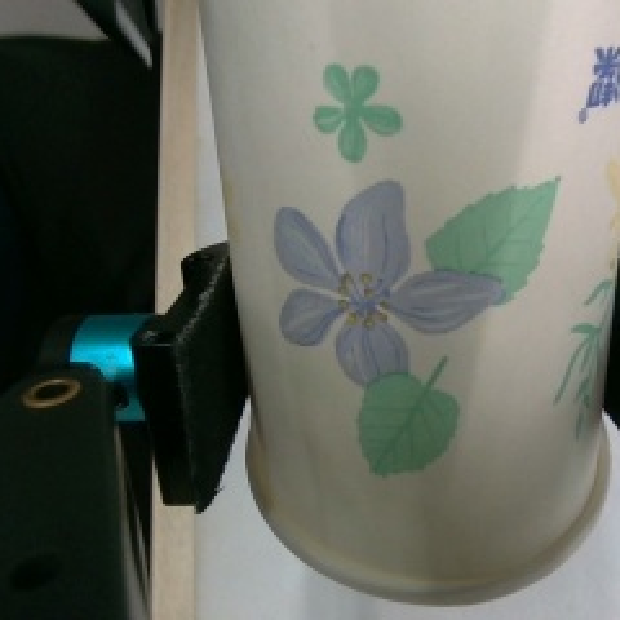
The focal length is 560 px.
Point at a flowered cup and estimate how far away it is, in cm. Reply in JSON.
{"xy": [422, 117], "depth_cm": 6.4}
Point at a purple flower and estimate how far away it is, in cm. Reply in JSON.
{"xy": [362, 298], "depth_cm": 7.3}
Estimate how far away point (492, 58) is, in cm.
6.2
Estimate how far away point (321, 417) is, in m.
0.082
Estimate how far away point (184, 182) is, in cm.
19.8
